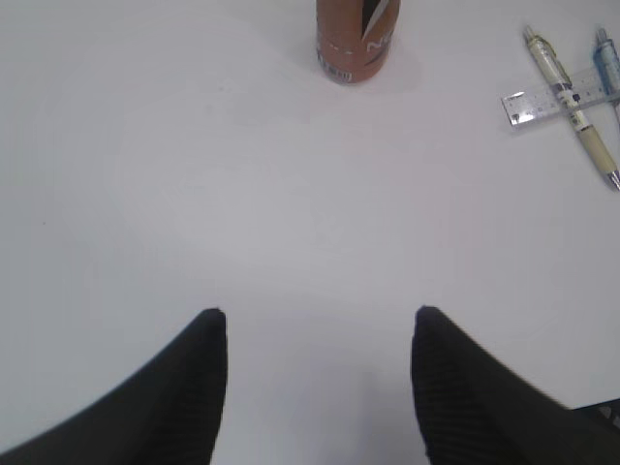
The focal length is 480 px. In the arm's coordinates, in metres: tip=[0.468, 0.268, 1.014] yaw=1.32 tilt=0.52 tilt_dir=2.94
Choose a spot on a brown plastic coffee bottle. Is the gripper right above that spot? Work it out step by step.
Brown plastic coffee bottle: at (356, 28)
Going straight down, the gripper lands at: (322, 306)
Gap right in the picture ≈ 0.020 m
Gap up in the picture ≈ 0.179 m
Picture right, in the arm's axes = (cos(yaw), sin(yaw)) = (cos(1.32), sin(1.32)) = (0.248, 0.969)
Picture up, in the arm's axes = (-sin(yaw), cos(yaw)) = (-0.969, 0.248)
Move = gap right × picture right + gap up × picture up = 0.020 × (0.248, 0.969) + 0.179 × (-0.969, 0.248) = (-0.168, 0.064) m
New position = tip + move = (0.468, 0.268) + (-0.168, 0.064) = (0.300, 0.332) m
Length of the move = √((-0.168)² + 0.064²) = 0.180 m
Lined up (within 0.02 m)? 0.180 ≥ 0.02, so no
